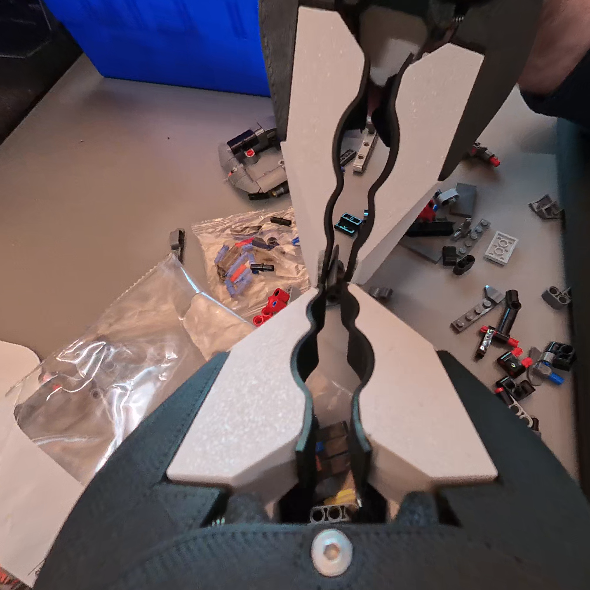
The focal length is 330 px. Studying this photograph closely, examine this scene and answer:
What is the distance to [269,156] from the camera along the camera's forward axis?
311mm

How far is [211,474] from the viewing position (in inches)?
2.49

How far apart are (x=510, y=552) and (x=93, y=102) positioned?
473mm

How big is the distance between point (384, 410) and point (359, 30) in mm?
143

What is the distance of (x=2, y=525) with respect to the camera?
0.16 meters

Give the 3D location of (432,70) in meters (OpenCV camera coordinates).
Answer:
(0.049, -0.077, 0.117)

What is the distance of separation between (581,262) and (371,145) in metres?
0.18

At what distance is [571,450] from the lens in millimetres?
162

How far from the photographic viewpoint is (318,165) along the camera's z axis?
0.13 meters

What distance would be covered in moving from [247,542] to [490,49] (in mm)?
154

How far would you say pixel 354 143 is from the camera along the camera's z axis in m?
0.31

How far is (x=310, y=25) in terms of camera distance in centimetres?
12.1

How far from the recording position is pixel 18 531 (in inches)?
6.26

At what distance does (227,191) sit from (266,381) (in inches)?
9.61

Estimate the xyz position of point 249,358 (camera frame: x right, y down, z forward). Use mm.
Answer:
(-11, 18, 94)

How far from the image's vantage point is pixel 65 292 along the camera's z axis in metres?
0.27

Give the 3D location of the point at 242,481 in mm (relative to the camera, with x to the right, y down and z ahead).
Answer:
(-9, 36, 62)
